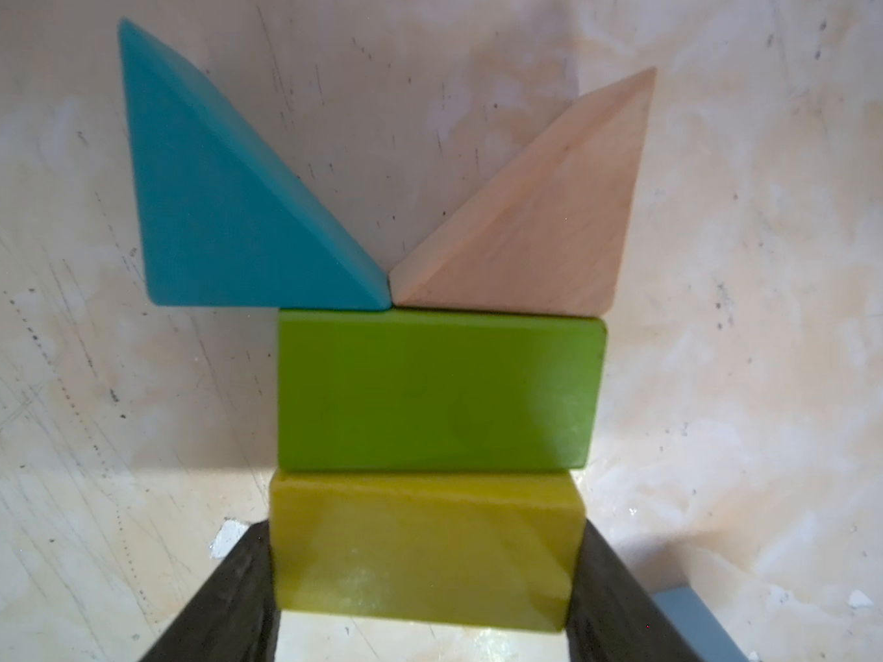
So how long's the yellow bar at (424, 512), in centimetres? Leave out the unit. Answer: 5.7
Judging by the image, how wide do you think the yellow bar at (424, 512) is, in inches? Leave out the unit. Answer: 1.1
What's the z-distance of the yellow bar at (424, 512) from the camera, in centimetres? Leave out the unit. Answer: 7.8
